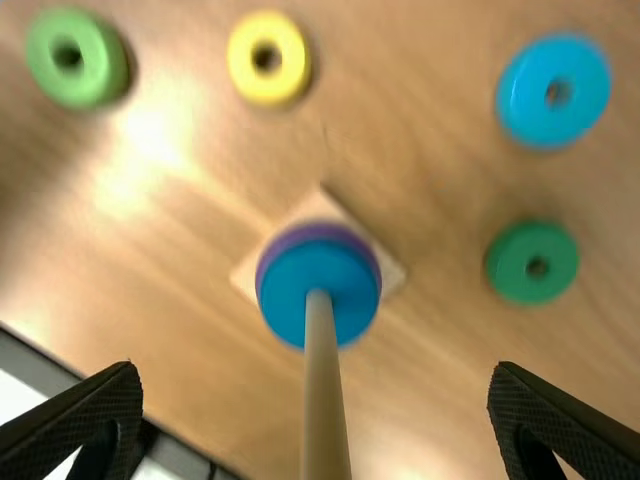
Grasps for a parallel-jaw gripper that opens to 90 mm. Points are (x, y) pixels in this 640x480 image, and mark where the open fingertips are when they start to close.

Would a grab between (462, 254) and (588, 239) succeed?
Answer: Yes

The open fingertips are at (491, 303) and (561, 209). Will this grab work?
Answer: Yes

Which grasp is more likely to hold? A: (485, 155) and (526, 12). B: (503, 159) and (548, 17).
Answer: B

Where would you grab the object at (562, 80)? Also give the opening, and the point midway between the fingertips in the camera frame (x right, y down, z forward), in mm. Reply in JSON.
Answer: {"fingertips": [[543, 21], [543, 163]], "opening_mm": 83, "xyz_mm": [141, -90, 236]}

